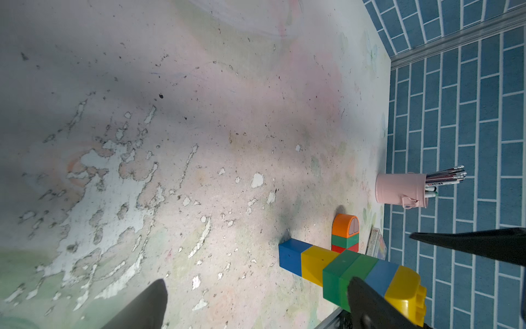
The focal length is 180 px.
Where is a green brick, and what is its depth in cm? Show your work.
Location: (333, 271)
Edges: (326, 299), (346, 250)
Apparent span = sqrt((346 - 326)^2 + (299 - 250)^2) = 53 px
True span: about 6.0 cm
Depth = focal length * true span / apparent span = 180 * 6.0 / 53 = 20.4 cm
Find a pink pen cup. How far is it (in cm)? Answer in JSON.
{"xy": [399, 189], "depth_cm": 53.8}
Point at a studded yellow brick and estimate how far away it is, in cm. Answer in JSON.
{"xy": [316, 257], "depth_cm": 23.4}
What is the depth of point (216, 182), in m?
0.20
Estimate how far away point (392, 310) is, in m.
0.07
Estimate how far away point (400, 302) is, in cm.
16.8
